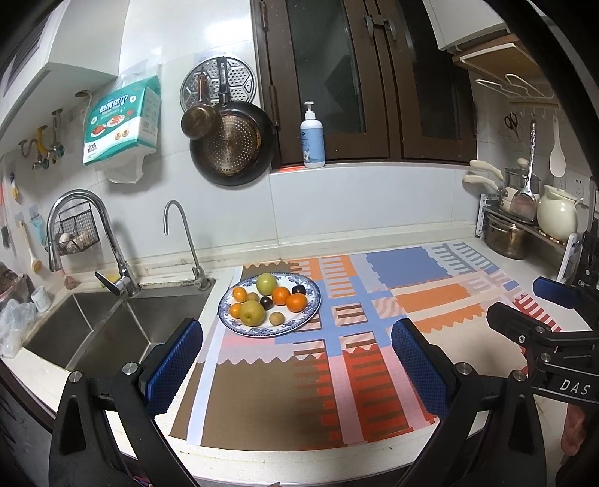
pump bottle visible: true
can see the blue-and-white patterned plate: true
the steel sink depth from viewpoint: 435 millimeters
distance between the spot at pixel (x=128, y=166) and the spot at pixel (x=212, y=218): 299 millimeters
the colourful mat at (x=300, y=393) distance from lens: 280 millimeters
